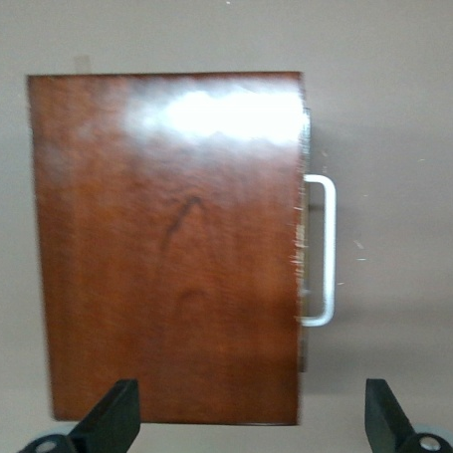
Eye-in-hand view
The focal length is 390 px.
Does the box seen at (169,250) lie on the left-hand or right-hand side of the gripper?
Left
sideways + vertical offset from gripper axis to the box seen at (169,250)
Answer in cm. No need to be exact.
9 centimeters to the left, 4 centimeters up
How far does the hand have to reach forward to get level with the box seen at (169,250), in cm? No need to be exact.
21 centimeters
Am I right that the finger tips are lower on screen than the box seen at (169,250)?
Yes
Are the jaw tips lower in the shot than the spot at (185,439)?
No
